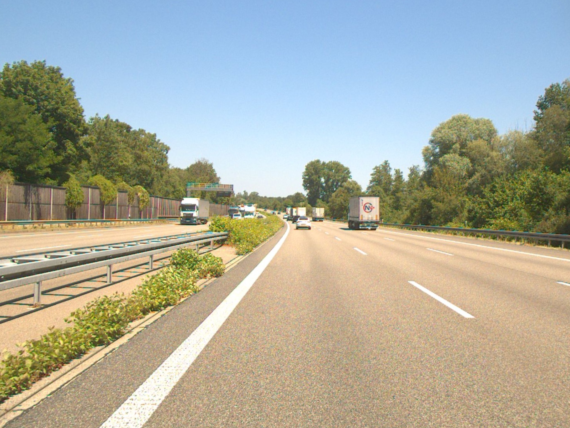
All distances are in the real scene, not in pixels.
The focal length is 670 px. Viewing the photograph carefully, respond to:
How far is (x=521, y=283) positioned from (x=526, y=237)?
3275cm

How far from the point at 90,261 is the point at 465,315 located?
6.78 meters

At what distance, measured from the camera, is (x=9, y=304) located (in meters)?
11.3

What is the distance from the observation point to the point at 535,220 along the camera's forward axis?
4878 cm

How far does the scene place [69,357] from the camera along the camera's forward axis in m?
7.13

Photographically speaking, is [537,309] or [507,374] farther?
[537,309]

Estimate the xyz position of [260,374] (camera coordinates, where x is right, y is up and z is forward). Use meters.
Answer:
(-0.24, -1.49, 6.56)

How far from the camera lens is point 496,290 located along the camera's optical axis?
46.6ft

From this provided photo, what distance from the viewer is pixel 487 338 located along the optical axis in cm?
852

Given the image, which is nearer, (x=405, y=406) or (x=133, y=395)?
(x=405, y=406)

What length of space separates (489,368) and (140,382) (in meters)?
3.51

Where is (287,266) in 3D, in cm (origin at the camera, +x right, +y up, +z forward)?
(9, -154, 2081)

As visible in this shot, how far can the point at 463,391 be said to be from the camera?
19.6 feet

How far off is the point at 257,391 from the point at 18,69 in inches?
2660

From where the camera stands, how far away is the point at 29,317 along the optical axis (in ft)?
33.0

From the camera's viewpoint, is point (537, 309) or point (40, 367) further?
point (537, 309)

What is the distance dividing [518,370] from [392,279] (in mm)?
10054

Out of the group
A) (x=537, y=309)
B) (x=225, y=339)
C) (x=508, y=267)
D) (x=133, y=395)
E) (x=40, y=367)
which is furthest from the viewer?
(x=508, y=267)

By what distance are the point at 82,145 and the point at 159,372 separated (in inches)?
2735

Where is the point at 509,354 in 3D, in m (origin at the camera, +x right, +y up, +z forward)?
(2.56, -1.53, 7.55)

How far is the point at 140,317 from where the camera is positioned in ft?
33.3

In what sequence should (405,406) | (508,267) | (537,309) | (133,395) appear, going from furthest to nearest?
(508,267) > (537,309) > (133,395) > (405,406)

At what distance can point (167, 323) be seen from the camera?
9676mm
